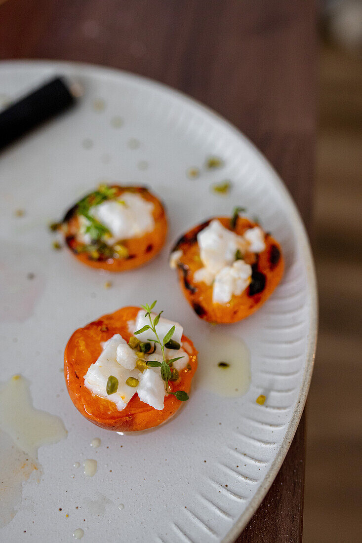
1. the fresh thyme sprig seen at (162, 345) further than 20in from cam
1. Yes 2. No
2
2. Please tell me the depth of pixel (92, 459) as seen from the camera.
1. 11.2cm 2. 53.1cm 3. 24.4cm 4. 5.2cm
3
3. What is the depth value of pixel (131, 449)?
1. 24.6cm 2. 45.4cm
1
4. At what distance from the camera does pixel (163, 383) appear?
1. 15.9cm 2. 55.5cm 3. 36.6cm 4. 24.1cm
4
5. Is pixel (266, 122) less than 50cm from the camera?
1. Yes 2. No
1
